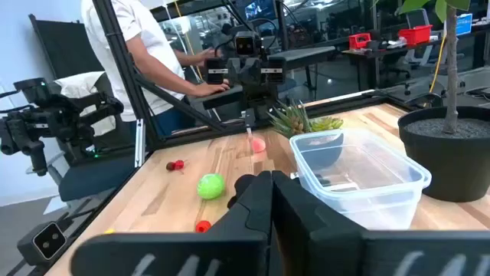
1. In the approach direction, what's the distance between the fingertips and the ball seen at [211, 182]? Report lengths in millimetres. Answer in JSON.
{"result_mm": 292}
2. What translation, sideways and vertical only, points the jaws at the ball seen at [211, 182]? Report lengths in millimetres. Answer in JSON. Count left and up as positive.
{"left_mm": 80, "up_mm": -175}
